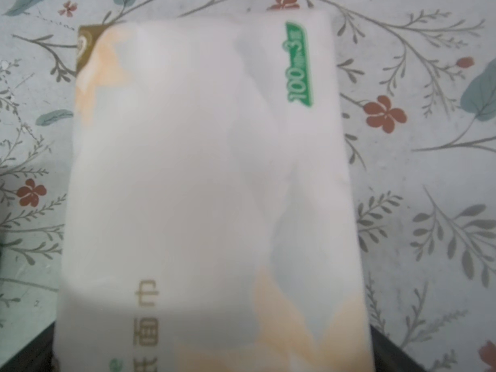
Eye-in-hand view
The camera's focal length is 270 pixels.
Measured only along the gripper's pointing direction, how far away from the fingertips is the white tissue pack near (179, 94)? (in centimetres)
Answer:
2.4
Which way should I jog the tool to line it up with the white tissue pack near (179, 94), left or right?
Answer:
left
